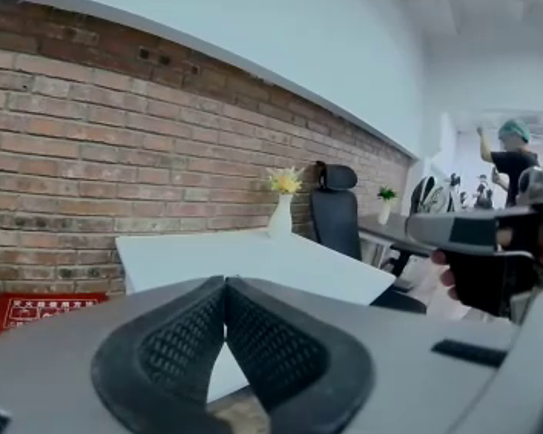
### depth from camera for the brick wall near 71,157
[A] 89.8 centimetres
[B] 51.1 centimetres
B

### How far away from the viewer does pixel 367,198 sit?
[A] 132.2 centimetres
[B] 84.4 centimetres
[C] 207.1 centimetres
C

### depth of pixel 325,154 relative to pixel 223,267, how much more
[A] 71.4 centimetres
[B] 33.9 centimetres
A

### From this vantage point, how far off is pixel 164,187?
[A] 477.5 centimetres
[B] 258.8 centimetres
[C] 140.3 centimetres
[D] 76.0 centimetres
D

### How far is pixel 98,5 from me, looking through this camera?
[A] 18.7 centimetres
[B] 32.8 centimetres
B

